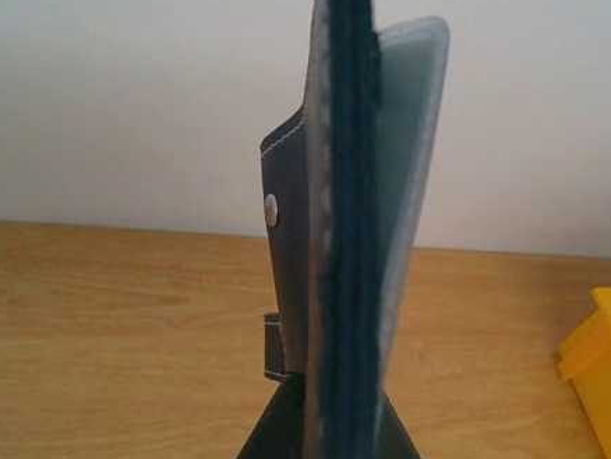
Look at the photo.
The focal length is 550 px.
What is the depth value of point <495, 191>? Maybe 46.6cm.
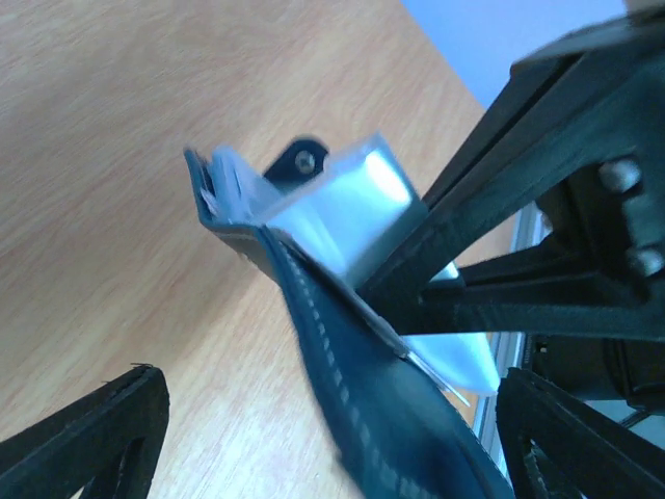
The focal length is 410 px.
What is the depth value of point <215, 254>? Maybe 22.9cm.
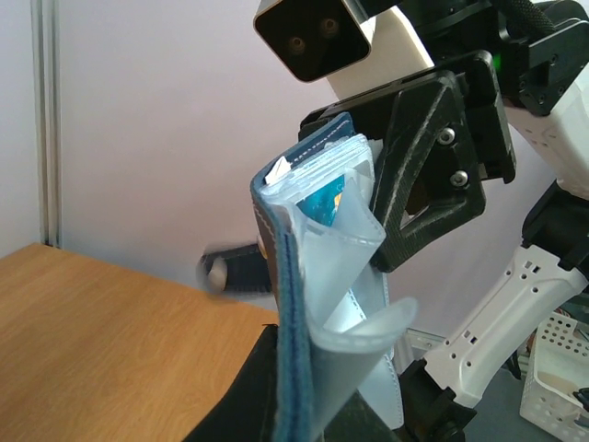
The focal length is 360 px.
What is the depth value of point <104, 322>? Maybe 60.0cm.
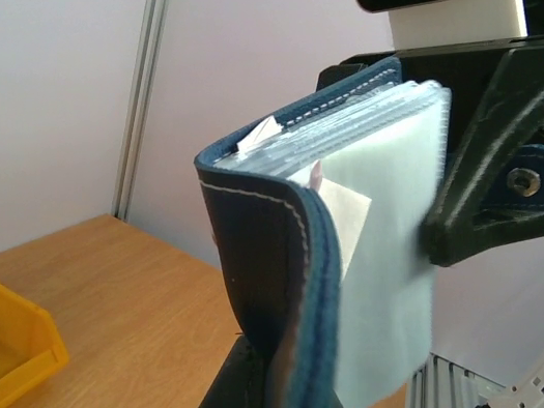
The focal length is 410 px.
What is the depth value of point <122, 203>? Maybe 91.1cm.
